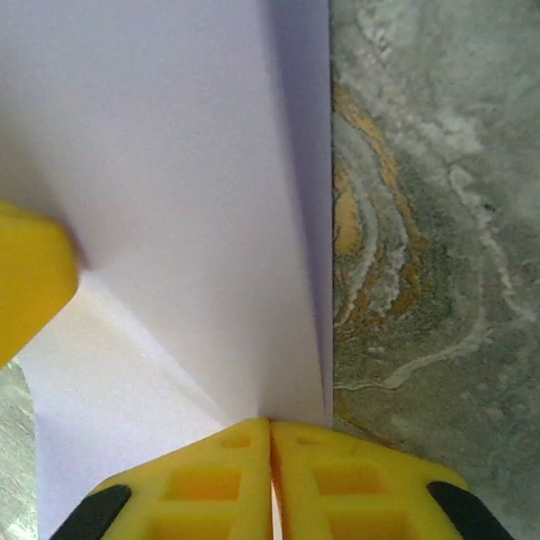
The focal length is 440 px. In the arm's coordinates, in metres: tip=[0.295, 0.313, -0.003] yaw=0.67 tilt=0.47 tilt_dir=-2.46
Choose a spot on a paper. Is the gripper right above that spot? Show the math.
Paper: at (142, 123)
Spot straight below the gripper: (281, 436)
Error right in the picture: about -0.022 m
Error up in the picture: about 0.064 m
Picture right, in the arm's axes = (cos(yaw), sin(yaw)) = (cos(0.67), sin(0.67)) = (0.784, 0.621)
Picture up, in the arm's axes = (-sin(yaw), cos(yaw)) = (-0.621, 0.784)
Move = error right * picture right + error up * picture up = -0.022 * (0.784, 0.621) + 0.064 * (-0.621, 0.784) = (-0.057, 0.037) m
Target = tip + move = (0.295, 0.313) + (-0.057, 0.037) = (0.238, 0.350) m
Distance to move = sqrt((-0.057)^2 + 0.037^2) = 0.068 m
Lined up (within 0.02 m)? 0.068 >= 0.02, so no
